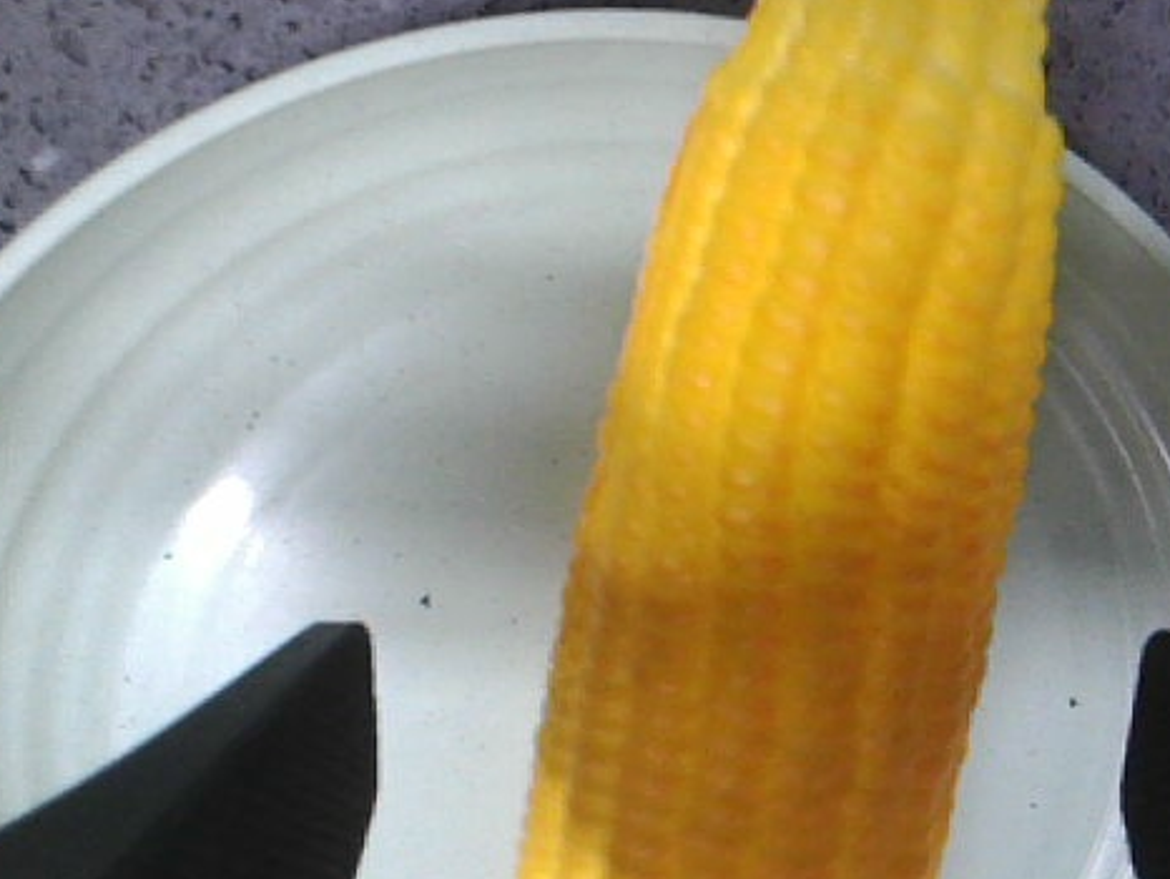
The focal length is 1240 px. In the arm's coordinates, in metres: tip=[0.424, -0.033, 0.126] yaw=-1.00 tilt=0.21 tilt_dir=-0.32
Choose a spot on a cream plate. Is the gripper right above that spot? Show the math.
Cream plate: pixel (289, 370)
Going straight down, the gripper lands at: (765, 711)
Offset right in the image: about -0.053 m
Offset up in the image: about 0.023 m
Image right, in the arm's axes = (cos(yaw), sin(yaw)) = (cos(-1.00), sin(-1.00)) = (0.540, -0.841)
Image up, in the arm's axes = (-sin(yaw), cos(yaw)) = (0.841, 0.540)
Move = offset right * image right + offset up * image up = -0.053 * (0.540, -0.841) + 0.023 * (0.841, 0.540) = (-0.009, 0.057) m
New position = tip + move = (0.424, -0.033) + (-0.009, 0.057) = (0.415, 0.024) m
Distance to move = sqrt((-0.009)^2 + 0.057^2) = 0.058 m
Lined up (within 0.02 m)? 0.058 >= 0.02, so no
